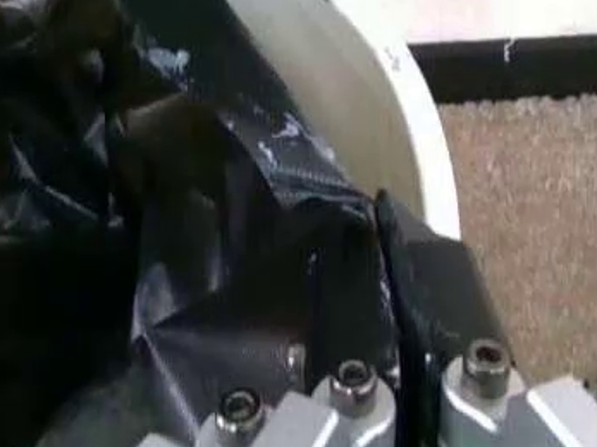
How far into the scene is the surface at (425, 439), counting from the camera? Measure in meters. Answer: about 0.096 metres
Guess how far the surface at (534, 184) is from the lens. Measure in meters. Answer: about 0.463 metres
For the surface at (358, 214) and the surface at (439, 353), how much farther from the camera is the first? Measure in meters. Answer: about 0.031 metres
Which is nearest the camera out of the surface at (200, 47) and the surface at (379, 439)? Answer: the surface at (379, 439)
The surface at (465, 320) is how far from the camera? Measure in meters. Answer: about 0.098 metres
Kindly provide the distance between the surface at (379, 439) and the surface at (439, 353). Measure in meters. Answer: about 0.017 metres
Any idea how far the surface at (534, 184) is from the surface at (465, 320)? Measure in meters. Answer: about 0.404 metres
